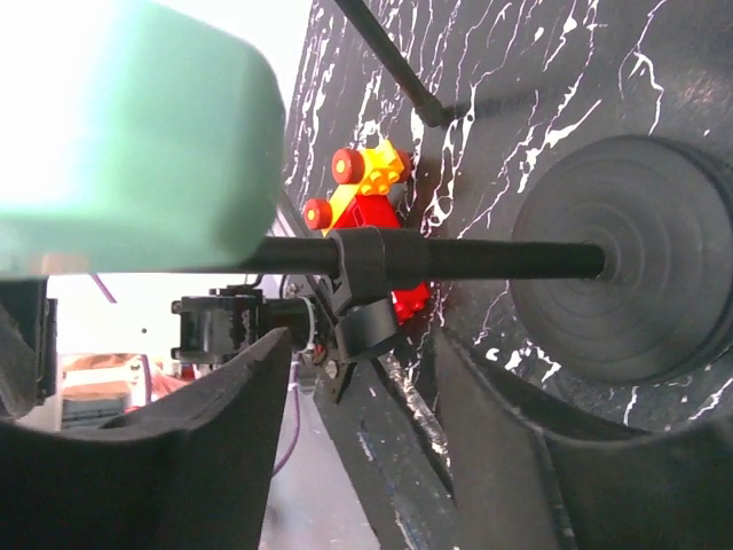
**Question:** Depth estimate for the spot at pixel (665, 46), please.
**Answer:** Approx. 197mm

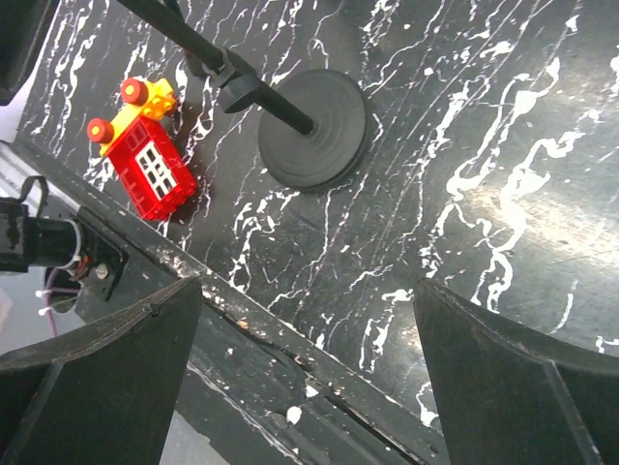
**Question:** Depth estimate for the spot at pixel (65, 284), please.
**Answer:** Approx. 522mm

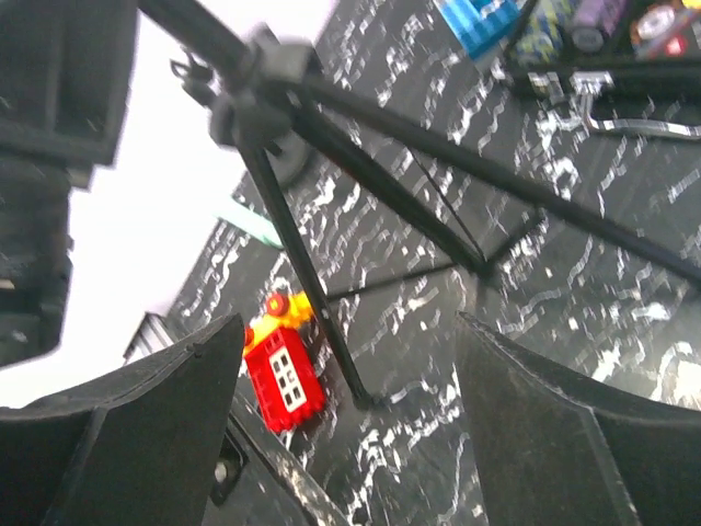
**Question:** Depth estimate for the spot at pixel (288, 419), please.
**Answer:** Approx. 460mm

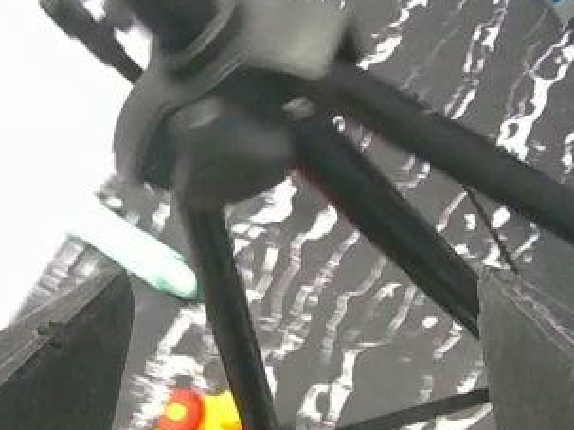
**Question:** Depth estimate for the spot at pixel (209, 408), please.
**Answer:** Approx. 448mm

